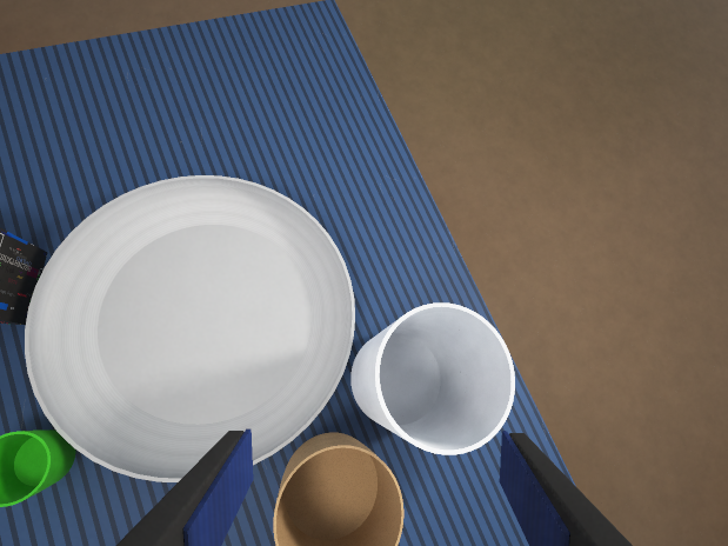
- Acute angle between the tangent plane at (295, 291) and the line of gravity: 90 deg
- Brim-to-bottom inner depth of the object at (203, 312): 0.027 m
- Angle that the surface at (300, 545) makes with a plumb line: 1 deg
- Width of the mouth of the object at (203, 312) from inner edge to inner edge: 0.257 m
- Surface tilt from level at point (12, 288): 90 deg
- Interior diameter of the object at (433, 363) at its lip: 0.088 m
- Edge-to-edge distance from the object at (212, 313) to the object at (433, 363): 0.008 m
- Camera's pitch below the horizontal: 72 deg
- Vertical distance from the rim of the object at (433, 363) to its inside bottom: 0.129 m
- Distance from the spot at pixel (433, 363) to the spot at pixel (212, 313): 0.215 m
